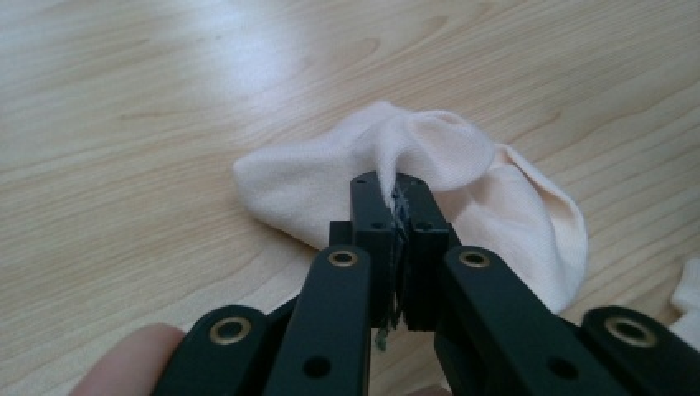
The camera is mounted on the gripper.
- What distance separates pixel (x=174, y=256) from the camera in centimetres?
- 13.1 cm
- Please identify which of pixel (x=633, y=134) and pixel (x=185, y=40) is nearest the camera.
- pixel (x=633, y=134)
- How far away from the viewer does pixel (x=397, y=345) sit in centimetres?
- 11.6 cm
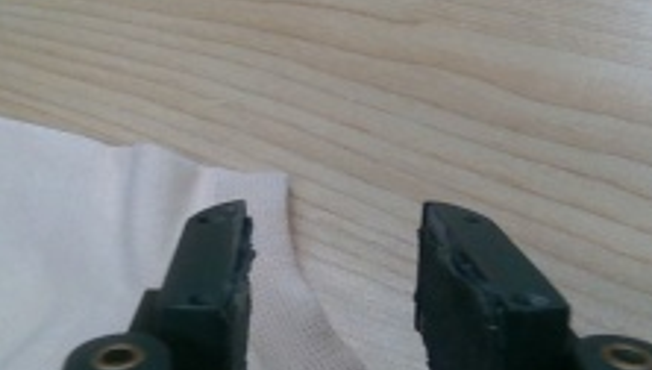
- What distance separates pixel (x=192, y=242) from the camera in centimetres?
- 8.6 cm
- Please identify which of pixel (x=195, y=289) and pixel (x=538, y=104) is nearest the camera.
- pixel (x=195, y=289)
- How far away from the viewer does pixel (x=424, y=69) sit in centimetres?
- 18.5 cm
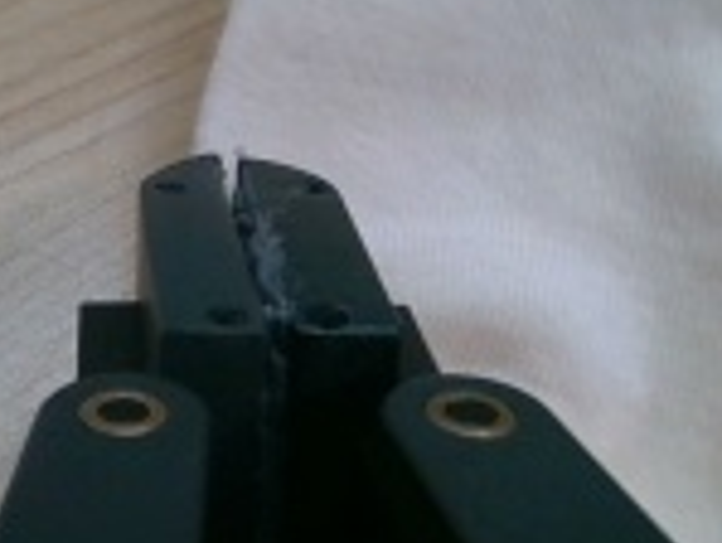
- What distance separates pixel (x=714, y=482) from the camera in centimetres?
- 12.1 cm
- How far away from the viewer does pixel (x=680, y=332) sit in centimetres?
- 12.9 cm
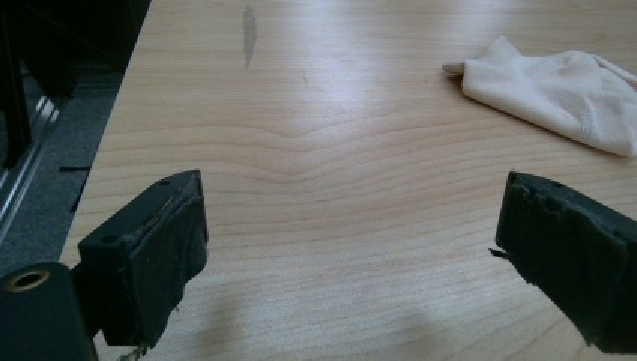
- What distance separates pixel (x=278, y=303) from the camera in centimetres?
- 11.4 cm
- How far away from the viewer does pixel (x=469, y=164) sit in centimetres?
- 16.5 cm
